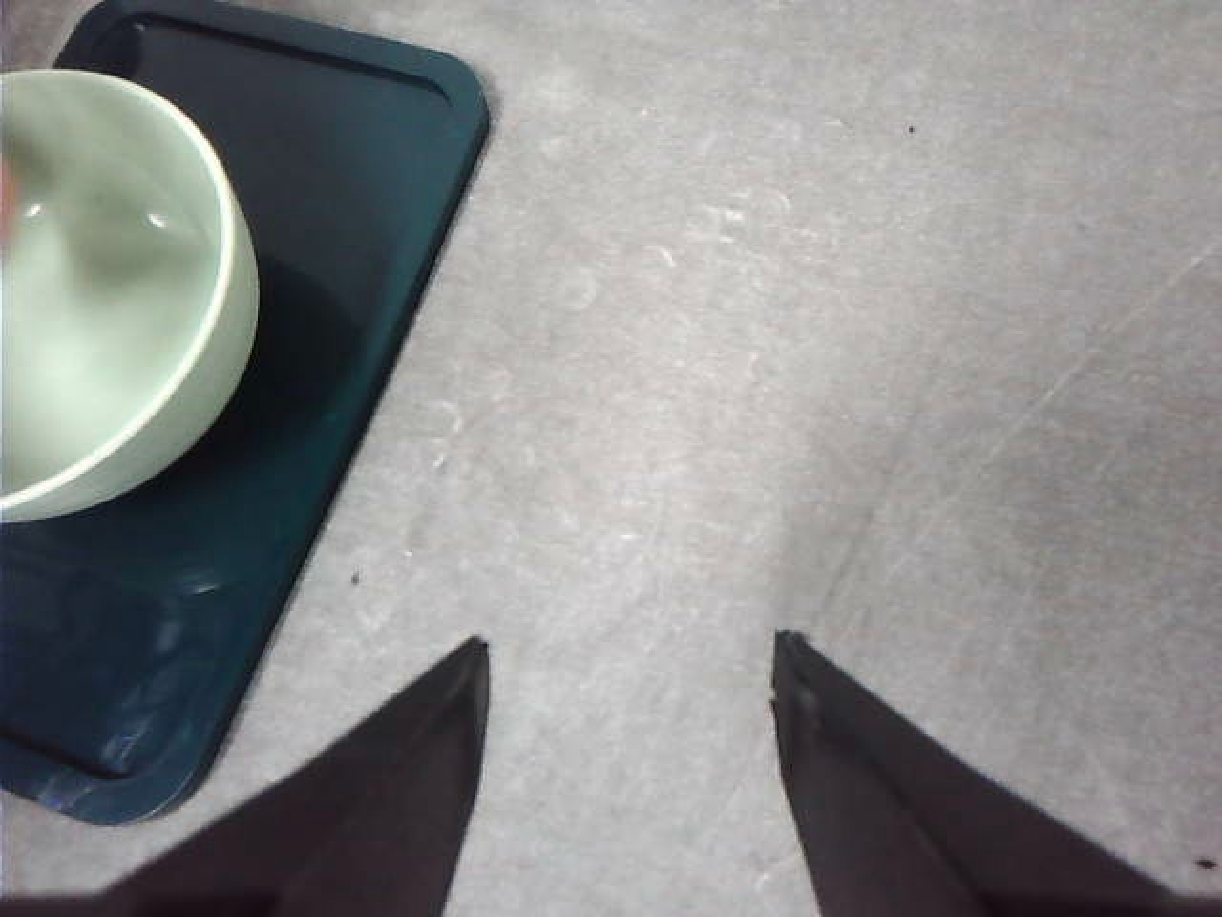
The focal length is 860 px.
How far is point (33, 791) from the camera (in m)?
0.24
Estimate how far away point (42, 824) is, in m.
0.25
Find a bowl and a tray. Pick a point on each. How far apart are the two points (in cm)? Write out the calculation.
Bowl: pixel (128, 281), depth: about 28.4 cm
Tray: pixel (142, 602), depth: about 26.0 cm
Offset across the image: about 10.2 cm
Depth offset = 28.4 - 26.0 = 2.4 cm
Distance = sqrt(offset across the image^2 + depth offset^2) = sqrt(10.2^2 + 2.4^2) = 10.5 cm
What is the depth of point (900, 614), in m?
0.25
